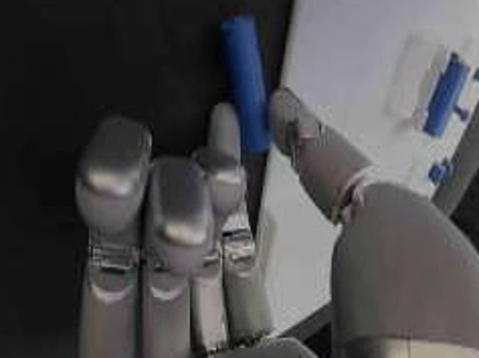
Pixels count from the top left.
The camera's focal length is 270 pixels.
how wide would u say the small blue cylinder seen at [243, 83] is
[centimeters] 1.6 centimeters
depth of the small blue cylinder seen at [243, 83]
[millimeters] 117 millimeters
